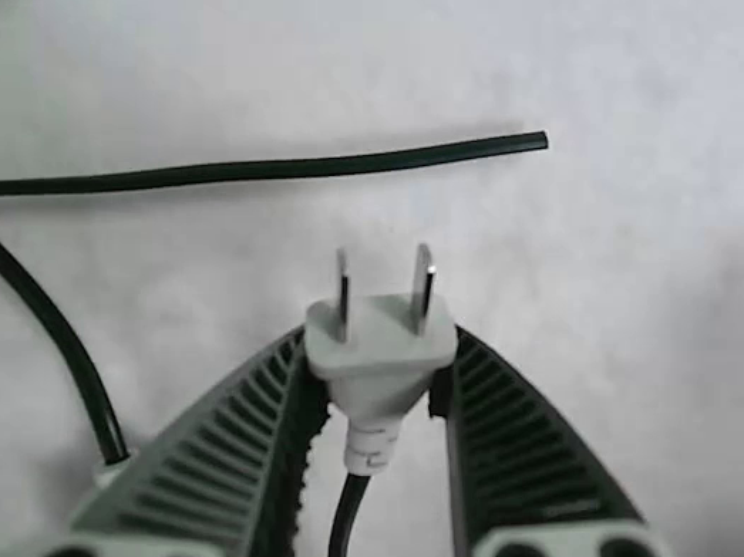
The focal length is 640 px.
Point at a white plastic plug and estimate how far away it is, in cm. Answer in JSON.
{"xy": [373, 336], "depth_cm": 12.0}
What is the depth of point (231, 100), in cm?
17.0
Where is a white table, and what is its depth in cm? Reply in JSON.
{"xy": [670, 13], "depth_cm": 17.7}
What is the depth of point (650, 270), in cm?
18.9
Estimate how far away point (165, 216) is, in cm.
16.8
